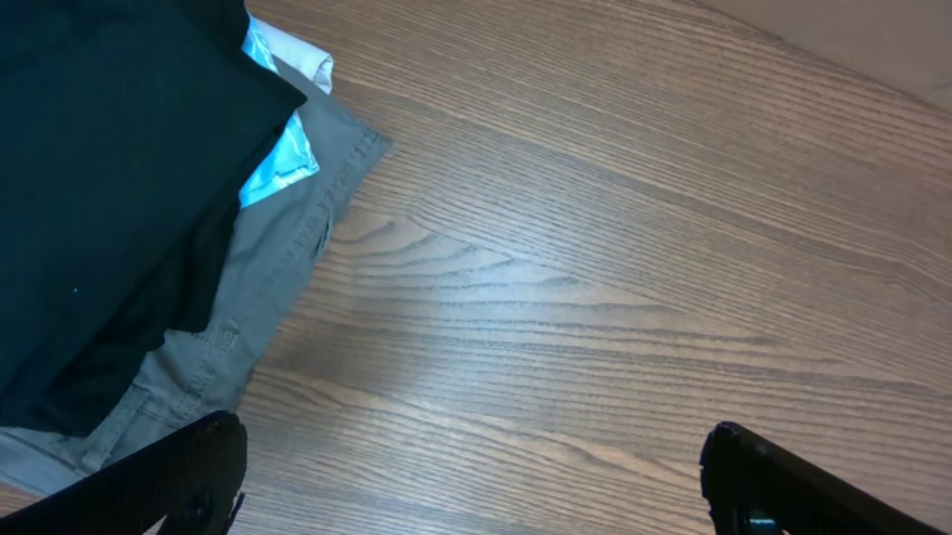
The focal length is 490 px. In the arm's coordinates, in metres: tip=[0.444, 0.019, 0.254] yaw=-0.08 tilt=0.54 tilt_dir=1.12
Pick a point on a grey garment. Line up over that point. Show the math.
Grey garment: at (189, 381)
Spot straight below the gripper: (400, 331)
Gap right in the image ≈ -0.119 m
Gap up in the image ≈ -0.022 m
Image right, in the arm's axes = (cos(yaw), sin(yaw)) = (cos(-0.08), sin(-0.08)) = (0.997, -0.080)
Image up, in the arm's axes = (-sin(yaw), cos(yaw)) = (0.080, 0.997)
Move = gap right * image right + gap up * image up = -0.119 * (0.997, -0.080) + (-0.022) * (0.080, 0.997) = (-0.120, -0.012) m
Goal = tip + move = (0.444, 0.019) + (-0.120, -0.012) = (0.324, 0.007) m
Length of the move = sqrt((-0.120)^2 + (-0.012)^2) = 0.121 m
Lined up to begin with (within 0.02 m)? 0.121 >= 0.02, so no
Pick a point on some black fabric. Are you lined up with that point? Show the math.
Black fabric: at (146, 112)
Spot straight below the gripper: (400, 331)
Gap right in the image ≈ -0.119 m
Gap up in the image ≈ 0.107 m
Image right, in the arm's axes = (cos(yaw), sin(yaw)) = (cos(-0.08), sin(-0.08)) = (0.997, -0.080)
Image up, in the arm's axes = (-sin(yaw), cos(yaw)) = (0.080, 0.997)
Move = gap right * image right + gap up * image up = -0.119 * (0.997, -0.080) + 0.107 * (0.080, 0.997) = (-0.110, 0.116) m
Goal = tip + move = (0.444, 0.019) + (-0.110, 0.116) = (0.334, 0.135) m
Length of the move = sqrt((-0.110)^2 + 0.116^2) = 0.160 m
Lined up (within 0.02 m)? 0.160 >= 0.02, so no
